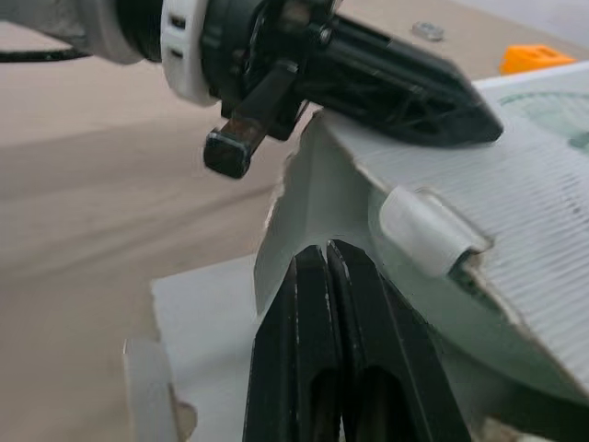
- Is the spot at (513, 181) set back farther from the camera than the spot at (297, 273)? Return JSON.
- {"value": true}
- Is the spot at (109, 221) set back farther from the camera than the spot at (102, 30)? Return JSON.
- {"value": true}
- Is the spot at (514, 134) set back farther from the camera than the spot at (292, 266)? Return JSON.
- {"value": true}
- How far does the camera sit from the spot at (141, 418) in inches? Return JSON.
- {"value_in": 5.5}
